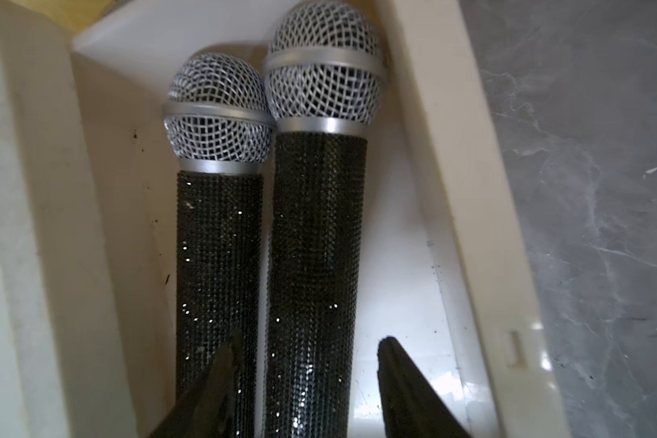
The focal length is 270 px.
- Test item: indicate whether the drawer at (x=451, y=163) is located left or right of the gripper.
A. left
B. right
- B
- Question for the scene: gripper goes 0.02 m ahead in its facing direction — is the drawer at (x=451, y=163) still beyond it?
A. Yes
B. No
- B
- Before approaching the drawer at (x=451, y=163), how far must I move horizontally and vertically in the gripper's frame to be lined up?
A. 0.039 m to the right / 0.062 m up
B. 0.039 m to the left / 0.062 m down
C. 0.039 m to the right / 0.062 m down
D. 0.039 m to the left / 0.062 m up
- A
